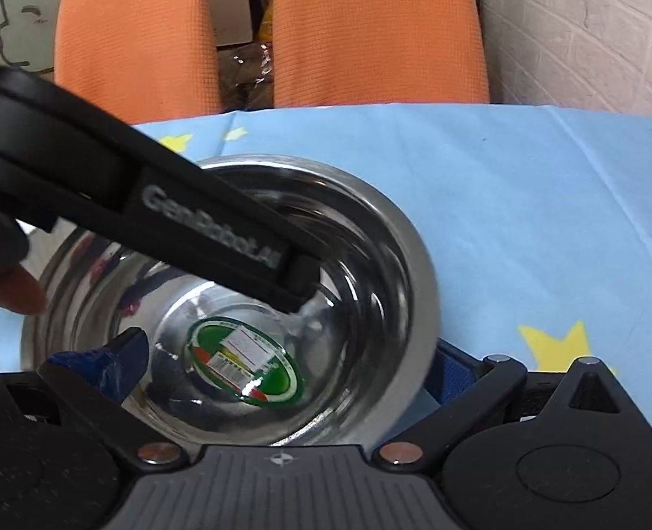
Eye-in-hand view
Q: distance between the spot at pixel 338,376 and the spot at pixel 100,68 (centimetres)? 78.0 centimetres
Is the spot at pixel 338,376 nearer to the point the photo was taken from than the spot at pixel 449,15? yes
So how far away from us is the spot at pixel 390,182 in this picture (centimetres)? 23.6 centimetres
